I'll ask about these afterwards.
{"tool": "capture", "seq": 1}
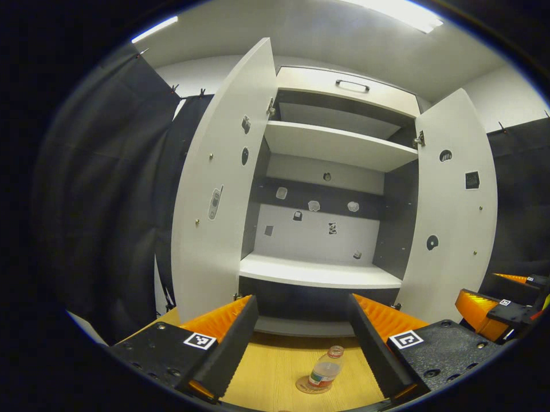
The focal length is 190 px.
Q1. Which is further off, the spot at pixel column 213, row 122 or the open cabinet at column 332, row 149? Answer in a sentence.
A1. Of the spot at pixel column 213, row 122 and the open cabinet at column 332, row 149, the one sitting further away is the open cabinet at column 332, row 149.

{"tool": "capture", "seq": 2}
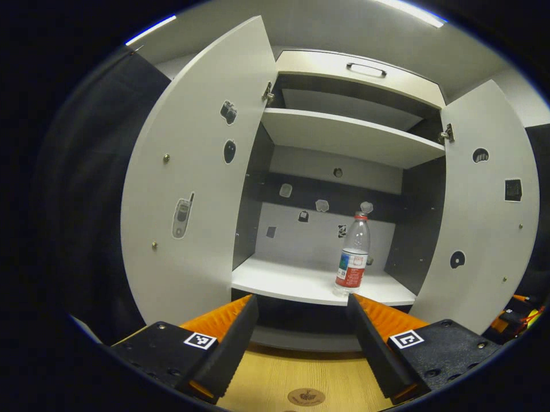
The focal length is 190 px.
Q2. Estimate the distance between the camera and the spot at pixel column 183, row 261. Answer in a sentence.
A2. The spot at pixel column 183, row 261 is at a depth of 20.8 centimeters.

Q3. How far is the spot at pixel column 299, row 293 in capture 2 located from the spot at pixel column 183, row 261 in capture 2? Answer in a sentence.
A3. The spot at pixel column 299, row 293 in capture 2 and the spot at pixel column 183, row 261 in capture 2 sit about 27.0 centimeters from each other.

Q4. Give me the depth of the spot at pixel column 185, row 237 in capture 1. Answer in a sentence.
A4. The distance from the camera to the spot at pixel column 185, row 237 in capture 1 is 20.1 centimeters.

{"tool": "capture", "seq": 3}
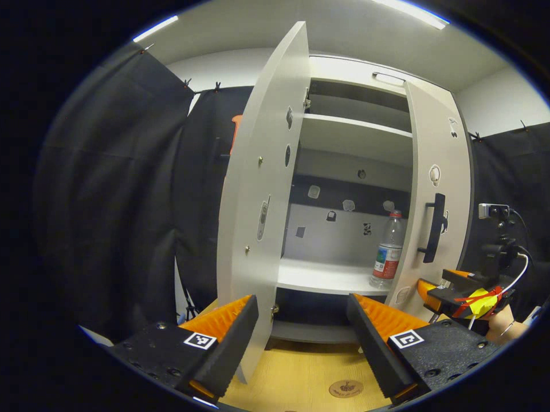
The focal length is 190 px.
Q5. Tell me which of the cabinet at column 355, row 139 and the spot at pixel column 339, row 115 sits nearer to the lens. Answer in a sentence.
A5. In the comparison between the cabinet at column 355, row 139 and the spot at pixel column 339, row 115, the closer to the camera is the cabinet at column 355, row 139.

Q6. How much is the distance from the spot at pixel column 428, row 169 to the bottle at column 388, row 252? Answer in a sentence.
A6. The 3D distance between the spot at pixel column 428, row 169 and the bottle at column 388, row 252 comes to 23.6 centimeters.

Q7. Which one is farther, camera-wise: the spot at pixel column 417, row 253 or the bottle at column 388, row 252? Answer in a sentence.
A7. Out of the spot at pixel column 417, row 253 and the bottle at column 388, row 252, the one further from the camera is the bottle at column 388, row 252.

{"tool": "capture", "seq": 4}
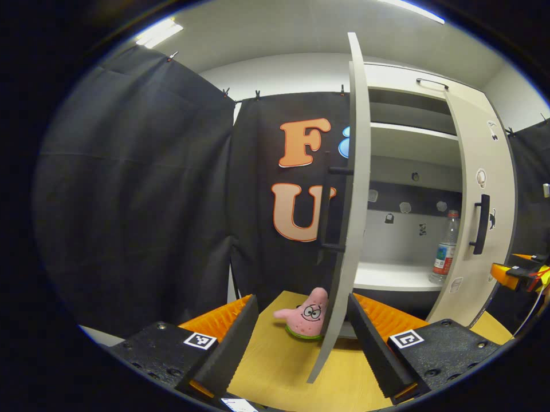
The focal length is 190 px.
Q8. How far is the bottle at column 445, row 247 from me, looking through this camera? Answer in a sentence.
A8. In camera coordinates, the bottle at column 445, row 247 has a depth of 29.6 centimeters.

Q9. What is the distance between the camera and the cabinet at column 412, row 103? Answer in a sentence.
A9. From the viewpoint of this photo, the cabinet at column 412, row 103 is 38.3 centimeters away.

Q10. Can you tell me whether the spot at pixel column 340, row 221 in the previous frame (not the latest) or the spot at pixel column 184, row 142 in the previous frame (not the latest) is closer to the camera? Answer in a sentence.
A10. Of the spot at pixel column 340, row 221 in the previous frame (not the latest) and the spot at pixel column 184, row 142 in the previous frame (not the latest), the one in front from the camera's view is the spot at pixel column 340, row 221 in the previous frame (not the latest).

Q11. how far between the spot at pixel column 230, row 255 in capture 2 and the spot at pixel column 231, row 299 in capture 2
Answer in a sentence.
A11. The Euclidean distance from the spot at pixel column 230, row 255 in capture 2 to the spot at pixel column 231, row 299 in capture 2 measures 13.5 centimeters.

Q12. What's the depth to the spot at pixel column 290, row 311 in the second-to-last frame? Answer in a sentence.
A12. The estimated depth of the spot at pixel column 290, row 311 in the second-to-last frame from the camera is 50.2 centimeters.

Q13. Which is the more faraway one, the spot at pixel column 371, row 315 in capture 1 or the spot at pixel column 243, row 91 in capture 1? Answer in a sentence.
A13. When the spot at pixel column 371, row 315 in capture 1 and the spot at pixel column 243, row 91 in capture 1 are compared by camera distance, the farther is the spot at pixel column 243, row 91 in capture 1.

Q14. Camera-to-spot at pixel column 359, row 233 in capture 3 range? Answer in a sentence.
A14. The camera's distance to the spot at pixel column 359, row 233 in capture 3 comes out to 61.9 centimeters.

